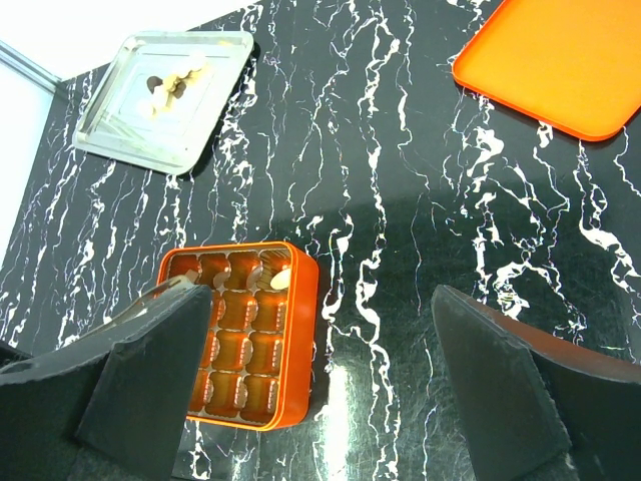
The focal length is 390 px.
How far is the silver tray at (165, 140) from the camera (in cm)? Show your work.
Real span ≈ 25.4 cm
Edge pixels: (128, 162), (192, 32)
Apparent span = √((192 - 128)² + (162 - 32)²) = 145 px
Distance = focal length × real span / apparent span = 390 × 25.4 / 145 = 68.3 cm
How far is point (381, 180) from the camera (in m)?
0.450
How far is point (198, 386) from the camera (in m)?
0.429
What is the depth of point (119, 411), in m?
0.085
